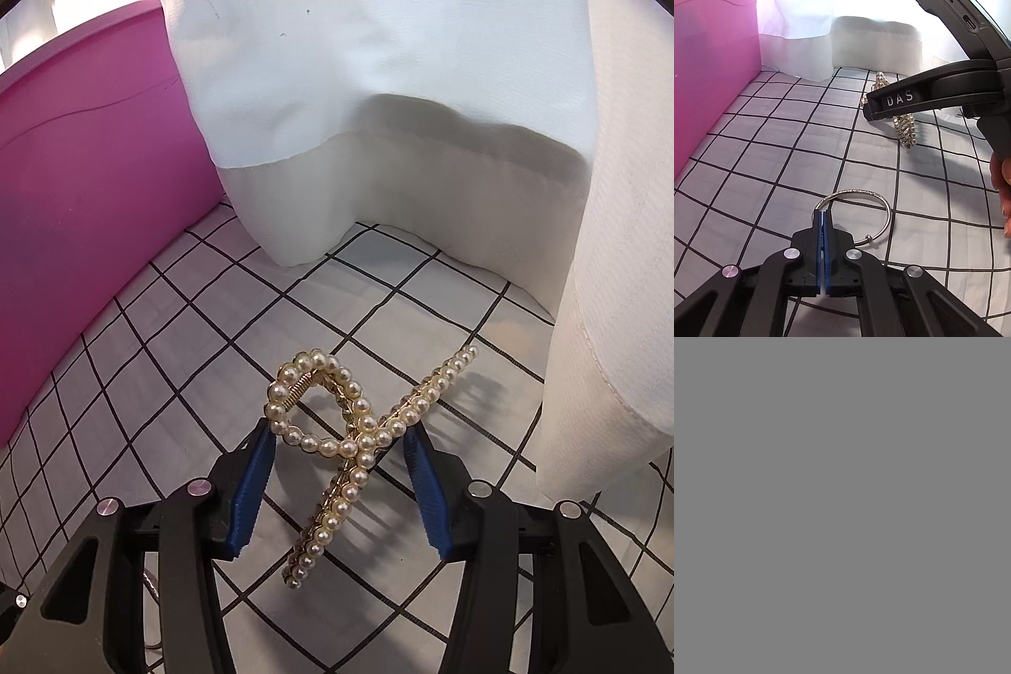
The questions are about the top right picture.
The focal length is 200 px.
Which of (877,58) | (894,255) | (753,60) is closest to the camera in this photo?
(894,255)

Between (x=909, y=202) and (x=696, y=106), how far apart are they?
22.4 centimetres

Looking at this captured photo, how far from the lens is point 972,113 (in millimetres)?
114

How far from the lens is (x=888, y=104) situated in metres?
0.149

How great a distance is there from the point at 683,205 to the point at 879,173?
0.590 feet

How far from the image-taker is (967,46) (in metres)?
0.075

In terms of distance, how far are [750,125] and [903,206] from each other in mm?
178

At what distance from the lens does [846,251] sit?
8.3 centimetres

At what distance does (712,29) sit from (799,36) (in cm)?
11.6

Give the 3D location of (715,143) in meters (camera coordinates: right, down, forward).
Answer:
(-0.138, -0.028, 0.181)

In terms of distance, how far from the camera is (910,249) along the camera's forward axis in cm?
12.6

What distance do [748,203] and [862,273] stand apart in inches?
4.37

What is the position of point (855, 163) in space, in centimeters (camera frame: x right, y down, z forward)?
(1.1, -0.5, 17.2)

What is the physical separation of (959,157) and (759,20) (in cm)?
34.2

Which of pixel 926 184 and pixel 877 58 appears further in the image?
pixel 877 58

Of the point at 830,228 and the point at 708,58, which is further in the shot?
the point at 708,58

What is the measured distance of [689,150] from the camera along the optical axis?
0.527ft

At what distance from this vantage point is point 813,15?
19.3cm

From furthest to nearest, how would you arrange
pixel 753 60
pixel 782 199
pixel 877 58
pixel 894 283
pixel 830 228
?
1. pixel 877 58
2. pixel 753 60
3. pixel 782 199
4. pixel 830 228
5. pixel 894 283

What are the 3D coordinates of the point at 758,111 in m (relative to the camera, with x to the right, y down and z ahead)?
(-0.101, -0.070, 0.215)

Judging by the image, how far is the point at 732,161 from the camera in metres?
0.166

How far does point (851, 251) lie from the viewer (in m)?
0.082

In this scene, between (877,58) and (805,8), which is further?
(877,58)
